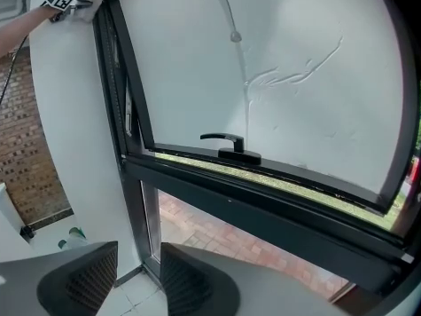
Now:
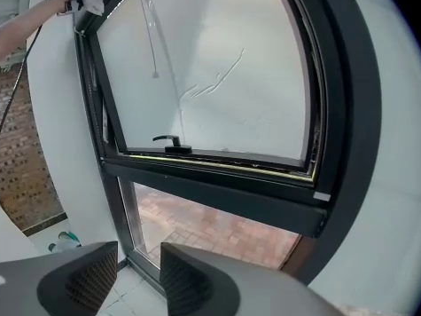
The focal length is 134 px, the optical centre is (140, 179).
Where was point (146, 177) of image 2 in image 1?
[192, 192]
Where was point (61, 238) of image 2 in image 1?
[72, 235]
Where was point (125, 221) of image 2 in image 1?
[145, 226]
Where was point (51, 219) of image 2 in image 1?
[63, 212]
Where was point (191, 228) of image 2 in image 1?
[211, 232]
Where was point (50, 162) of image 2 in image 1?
[58, 160]
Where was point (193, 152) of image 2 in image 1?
[261, 163]
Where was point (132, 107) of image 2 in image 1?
[168, 90]
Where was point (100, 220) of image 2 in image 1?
[117, 226]
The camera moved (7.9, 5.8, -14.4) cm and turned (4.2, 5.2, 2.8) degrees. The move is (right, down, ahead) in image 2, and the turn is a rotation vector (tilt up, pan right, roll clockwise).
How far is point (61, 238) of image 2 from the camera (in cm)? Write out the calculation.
Same point in image 1: (72, 235)
Lens distortion: too large to triangulate
Estimated depth ≈ 124.9 cm
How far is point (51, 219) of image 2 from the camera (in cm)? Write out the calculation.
Same point in image 1: (63, 212)
Lens distortion: too large to triangulate
Estimated depth ≈ 164.8 cm
